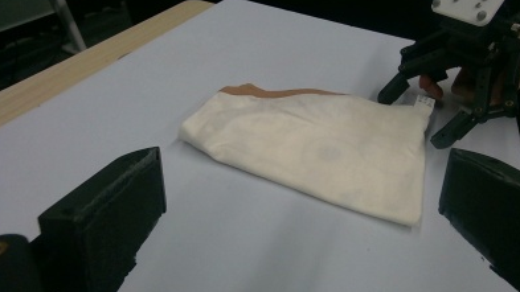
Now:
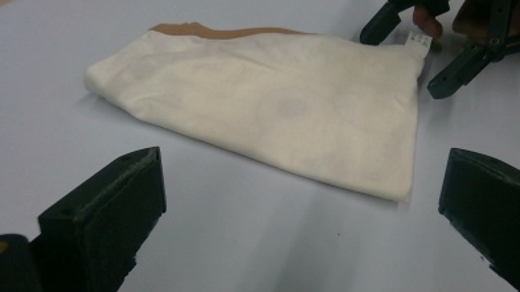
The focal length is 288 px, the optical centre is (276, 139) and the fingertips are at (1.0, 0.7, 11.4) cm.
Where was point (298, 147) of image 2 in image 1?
[335, 184]
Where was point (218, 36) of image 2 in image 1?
[269, 95]
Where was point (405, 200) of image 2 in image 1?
[417, 225]
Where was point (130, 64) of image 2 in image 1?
[209, 118]
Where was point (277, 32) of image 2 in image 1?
[314, 93]
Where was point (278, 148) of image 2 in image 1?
[321, 184]
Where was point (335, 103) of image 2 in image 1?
[361, 150]
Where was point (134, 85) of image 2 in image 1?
[214, 135]
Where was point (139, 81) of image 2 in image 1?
[216, 131]
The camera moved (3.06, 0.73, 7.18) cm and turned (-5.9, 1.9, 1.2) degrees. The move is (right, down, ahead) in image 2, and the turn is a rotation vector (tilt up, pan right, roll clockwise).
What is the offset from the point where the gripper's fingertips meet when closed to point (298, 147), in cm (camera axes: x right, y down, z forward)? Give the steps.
Match in image 1: (335, 184)
Lens distortion: small
With the camera's turn undone = (335, 184) rotated by (5.9, -1.9, -1.2) degrees = (325, 153)
Parallax in x = 325 - 298 = 27 px
Pixels from centre = 325 - 276 = 49 px
Depth = (focal length * move right - pixels from centre * move ahead) / parallax = (288 * 3.06 - 49 * 7.18) / 27 = (881.28 - 351.82) / 27 = 529.46 / 27 = 19.6 cm
Right of the camera = (x - centre x) * depth / focal length = (298 - 276) * 19.6 / 288 = 1.5 cm
Down from the camera = (y - centre y) * depth / focal length = (147 - 139) * 19.6 / 288 = 0.5 cm
Offset = (right, down, depth) - fingertips = (1.5, 0.5, 19.6) - (1.0, 0.7, 11.4) = (0.5, -0.2, 8.2) cm
Would the fingertips close on that exact spot? no
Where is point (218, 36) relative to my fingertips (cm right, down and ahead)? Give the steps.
Match in image 1: (269, 95)
Lens distortion: small
With the camera's turn undone = (269, 95) rotated by (5.9, -1.9, -1.2) degrees = (258, 64)
Parallax in x = 258 - 218 = 40 px
Pixels from centre = 258 - 276 = -18 px
Depth = (focal length * move right - pixels from centre * move ahead) / parallax = (288 * 3.06 - (-18) * 7.18) / 40 = (881.28 - (-129.24)) / 40 = 1010.52 / 40 = 25.3 cm
Right of the camera = (x - centre x) * depth / focal length = (218 - 276) * 25.3 / 288 = -5.1 cm
Down from the camera = (y - centre y) * depth / focal length = (36 - 139) * 25.3 / 288 = -9.0 cm
Offset = (right, down, depth) - fingertips = (-5.1, -9.0, 25.3) - (1.0, 0.7, 11.4) = (-6.1, -9.7, 13.9) cm
Would the fingertips close on that exact spot? no
